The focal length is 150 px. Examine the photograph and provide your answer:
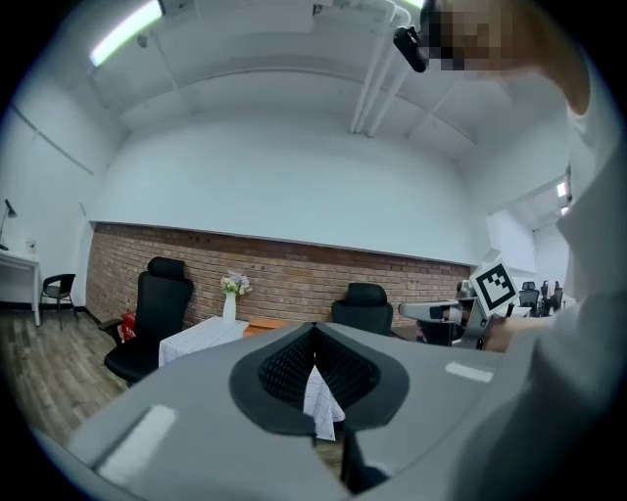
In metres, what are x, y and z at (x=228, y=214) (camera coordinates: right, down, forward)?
(-0.658, -0.279, 1.052)

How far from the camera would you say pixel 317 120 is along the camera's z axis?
135.6 cm

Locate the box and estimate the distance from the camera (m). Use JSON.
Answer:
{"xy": [262, 324], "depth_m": 0.888}

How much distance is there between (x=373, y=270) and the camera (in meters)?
1.25

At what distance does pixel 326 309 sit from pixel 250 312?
1.995ft

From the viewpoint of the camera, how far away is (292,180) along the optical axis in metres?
1.17

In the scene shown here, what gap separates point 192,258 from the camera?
1083 mm

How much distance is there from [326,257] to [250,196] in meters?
0.80

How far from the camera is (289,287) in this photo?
3.738 ft

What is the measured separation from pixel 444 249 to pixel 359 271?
3.237 feet

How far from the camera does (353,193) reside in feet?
3.97

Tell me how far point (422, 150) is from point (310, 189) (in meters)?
1.77

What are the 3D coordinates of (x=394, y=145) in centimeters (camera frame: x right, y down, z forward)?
(98.0, -126.8, 142.6)

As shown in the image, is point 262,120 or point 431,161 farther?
point 431,161

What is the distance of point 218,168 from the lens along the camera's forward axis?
111.9cm

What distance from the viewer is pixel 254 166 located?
115.5cm

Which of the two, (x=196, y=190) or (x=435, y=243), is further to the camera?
(x=435, y=243)
